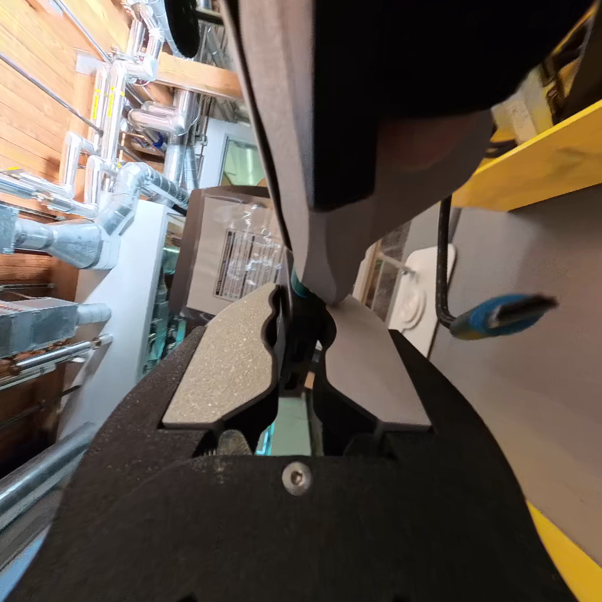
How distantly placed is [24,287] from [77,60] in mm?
2252

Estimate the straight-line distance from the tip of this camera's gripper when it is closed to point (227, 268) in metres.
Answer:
0.343

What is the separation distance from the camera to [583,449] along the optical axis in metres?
0.188

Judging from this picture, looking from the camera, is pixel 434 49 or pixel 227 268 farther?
pixel 227 268

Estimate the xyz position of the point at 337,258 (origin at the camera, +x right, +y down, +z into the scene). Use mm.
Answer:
(10, -12, 70)

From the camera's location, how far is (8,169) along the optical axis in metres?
1.739

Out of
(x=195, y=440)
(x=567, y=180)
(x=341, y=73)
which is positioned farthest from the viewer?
(x=567, y=180)

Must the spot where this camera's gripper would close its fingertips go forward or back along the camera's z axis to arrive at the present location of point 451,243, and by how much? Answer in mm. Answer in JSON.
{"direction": "forward", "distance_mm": 264}

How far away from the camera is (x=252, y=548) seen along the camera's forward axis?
4.1 centimetres

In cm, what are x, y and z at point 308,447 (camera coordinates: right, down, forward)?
(13.1, 249.1, 430.1)

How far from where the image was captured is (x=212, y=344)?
86 mm

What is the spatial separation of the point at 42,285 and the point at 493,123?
363.9 cm

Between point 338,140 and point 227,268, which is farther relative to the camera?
point 227,268

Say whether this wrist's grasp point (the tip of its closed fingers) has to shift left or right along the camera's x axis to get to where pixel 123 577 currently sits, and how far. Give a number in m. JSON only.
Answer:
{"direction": "left", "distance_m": 0.026}

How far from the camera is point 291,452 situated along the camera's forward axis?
4.123 metres

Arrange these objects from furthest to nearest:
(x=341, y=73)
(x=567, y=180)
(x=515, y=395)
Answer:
(x=515, y=395) > (x=567, y=180) > (x=341, y=73)

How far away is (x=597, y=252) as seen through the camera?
207 millimetres

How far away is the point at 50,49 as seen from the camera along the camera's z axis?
220.1 centimetres

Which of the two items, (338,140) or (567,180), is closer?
(338,140)

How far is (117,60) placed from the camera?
7.287 feet

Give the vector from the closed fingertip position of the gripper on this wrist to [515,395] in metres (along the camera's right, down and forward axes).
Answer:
(0.213, 0.102, 0.105)

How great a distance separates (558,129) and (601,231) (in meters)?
0.115

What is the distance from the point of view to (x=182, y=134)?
2.820 m

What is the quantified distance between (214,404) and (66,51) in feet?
12.775

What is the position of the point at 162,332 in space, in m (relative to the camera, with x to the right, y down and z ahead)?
(-2.035, 0.464, 3.721)

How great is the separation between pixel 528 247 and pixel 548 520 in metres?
0.245

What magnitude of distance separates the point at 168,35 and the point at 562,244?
3860 millimetres
